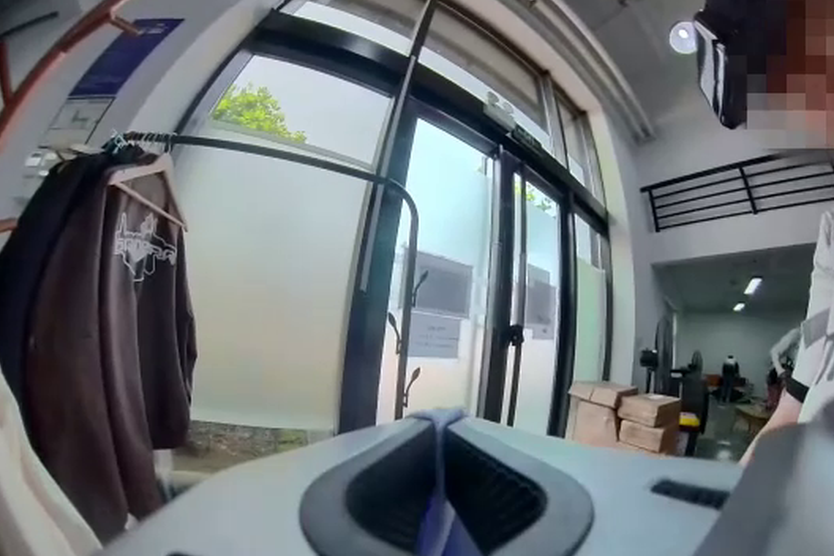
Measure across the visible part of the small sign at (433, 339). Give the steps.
Physical size ≈ 21.4 cm
Endpoints: (431, 357), (437, 315)
Size in the image = √((437 - 431)² + (357 - 315)²) = 42 px
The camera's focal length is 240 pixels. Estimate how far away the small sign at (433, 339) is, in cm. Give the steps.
Distance = focal length · physical size / size in the image = 240 · 21.4 / 42 = 122.3 cm
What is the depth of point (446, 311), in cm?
122.1
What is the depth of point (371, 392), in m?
0.980
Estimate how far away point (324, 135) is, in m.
0.973
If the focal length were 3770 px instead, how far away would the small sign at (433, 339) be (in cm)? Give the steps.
Distance = focal length · physical size / size in the image = 3770 · 21.4 / 42 = 1920.9 cm
